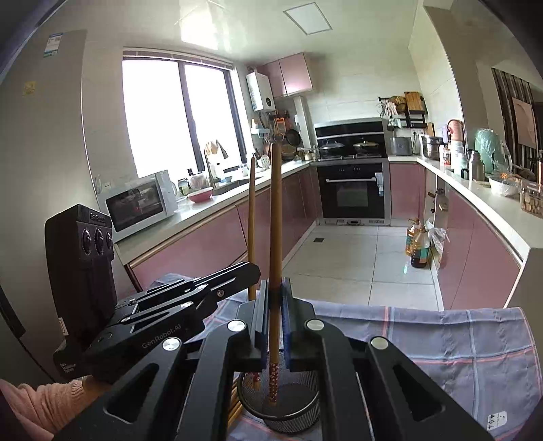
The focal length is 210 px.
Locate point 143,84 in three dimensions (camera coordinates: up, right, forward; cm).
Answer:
(124.1, -106.6, 113.4)

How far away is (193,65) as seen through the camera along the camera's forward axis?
152.0 cm

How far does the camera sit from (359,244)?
1984 mm

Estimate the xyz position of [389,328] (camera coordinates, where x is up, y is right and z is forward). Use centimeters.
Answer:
(-15.5, 19.2, 28.0)

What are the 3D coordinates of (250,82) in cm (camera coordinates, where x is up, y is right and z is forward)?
(189.3, -27.8, 206.7)

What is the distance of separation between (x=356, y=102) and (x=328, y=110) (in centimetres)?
40.3

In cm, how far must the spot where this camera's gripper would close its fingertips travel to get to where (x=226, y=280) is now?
4.1

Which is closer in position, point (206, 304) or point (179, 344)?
point (179, 344)

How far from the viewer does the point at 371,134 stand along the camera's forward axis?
2104mm

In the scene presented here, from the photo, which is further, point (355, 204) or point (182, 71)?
point (355, 204)

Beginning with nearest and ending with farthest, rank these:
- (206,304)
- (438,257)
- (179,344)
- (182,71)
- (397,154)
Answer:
(179,344)
(206,304)
(438,257)
(182,71)
(397,154)

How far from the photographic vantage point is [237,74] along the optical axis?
1.94 meters

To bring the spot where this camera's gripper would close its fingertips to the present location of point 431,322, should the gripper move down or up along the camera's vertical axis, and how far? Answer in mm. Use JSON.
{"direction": "down", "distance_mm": 111}

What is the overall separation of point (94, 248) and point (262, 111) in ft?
8.97

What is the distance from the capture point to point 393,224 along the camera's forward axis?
2.11m

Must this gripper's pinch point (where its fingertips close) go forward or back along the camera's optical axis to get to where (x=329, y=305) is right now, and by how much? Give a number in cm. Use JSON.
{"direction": "forward", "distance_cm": 23.5}

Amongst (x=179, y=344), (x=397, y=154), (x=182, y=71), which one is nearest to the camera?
(x=179, y=344)

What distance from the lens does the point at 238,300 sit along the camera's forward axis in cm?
44.0

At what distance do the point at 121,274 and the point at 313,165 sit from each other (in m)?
2.18

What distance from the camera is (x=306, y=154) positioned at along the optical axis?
2.55 metres

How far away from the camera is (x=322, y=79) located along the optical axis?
2177mm

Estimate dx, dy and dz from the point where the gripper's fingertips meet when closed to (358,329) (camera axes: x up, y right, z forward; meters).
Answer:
(-0.121, 0.141, 0.171)

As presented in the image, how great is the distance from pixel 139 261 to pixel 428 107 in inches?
118.57

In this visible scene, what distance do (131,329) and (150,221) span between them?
3.284 feet

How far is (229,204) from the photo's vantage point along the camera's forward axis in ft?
3.92

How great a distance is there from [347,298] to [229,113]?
2.29 m
